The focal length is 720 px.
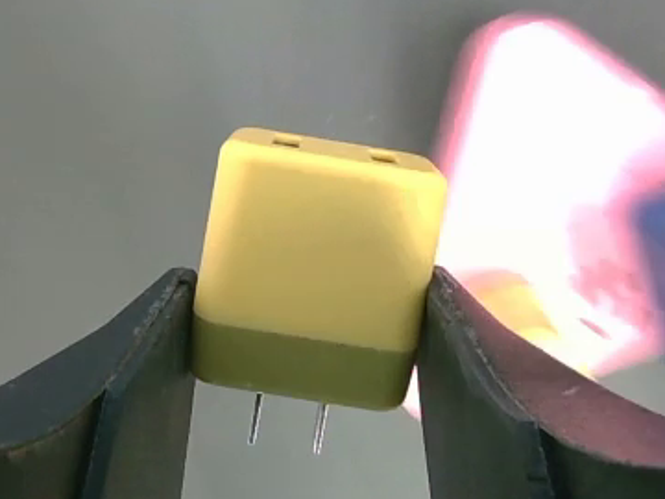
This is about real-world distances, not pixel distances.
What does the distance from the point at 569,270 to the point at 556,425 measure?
17.1 centimetres

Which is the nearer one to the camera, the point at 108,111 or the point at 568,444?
the point at 568,444

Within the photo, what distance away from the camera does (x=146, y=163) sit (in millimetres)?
279

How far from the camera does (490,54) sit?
215mm

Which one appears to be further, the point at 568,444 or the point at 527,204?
the point at 527,204

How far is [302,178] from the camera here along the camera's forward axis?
0.397 feet

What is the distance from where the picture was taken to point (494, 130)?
0.723ft

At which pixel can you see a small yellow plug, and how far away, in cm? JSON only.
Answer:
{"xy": [322, 259], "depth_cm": 12.4}

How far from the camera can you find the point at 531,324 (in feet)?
0.778

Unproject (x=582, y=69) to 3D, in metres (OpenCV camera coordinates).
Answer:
(0.075, -0.054, 0.215)

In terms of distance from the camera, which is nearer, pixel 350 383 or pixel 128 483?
pixel 128 483

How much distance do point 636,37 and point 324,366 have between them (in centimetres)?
19.6

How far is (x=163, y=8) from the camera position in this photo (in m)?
0.270

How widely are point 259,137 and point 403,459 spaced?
0.195 m

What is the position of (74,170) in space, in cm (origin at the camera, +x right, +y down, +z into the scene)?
(-10.3, -3.1, 28.2)

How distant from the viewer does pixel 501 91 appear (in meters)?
0.217

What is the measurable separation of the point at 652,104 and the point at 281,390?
0.155 meters

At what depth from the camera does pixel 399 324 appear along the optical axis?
0.127m
